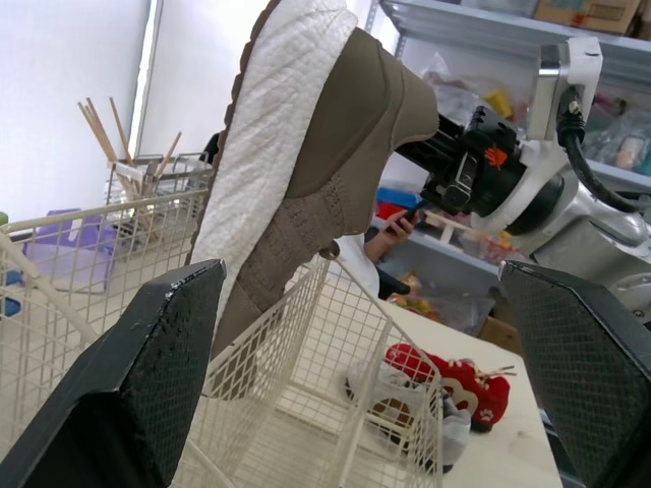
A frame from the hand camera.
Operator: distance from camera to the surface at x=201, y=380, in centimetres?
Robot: I'd say 8.8 cm.
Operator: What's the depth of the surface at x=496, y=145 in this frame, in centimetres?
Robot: Approximately 24.5 cm.
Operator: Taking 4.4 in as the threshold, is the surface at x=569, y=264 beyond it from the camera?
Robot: Yes.
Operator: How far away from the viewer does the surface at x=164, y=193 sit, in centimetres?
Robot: Roughly 65.4 cm.
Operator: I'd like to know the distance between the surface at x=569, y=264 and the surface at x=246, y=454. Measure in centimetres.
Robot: It's about 30.5 cm.
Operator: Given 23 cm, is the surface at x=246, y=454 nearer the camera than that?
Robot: No.
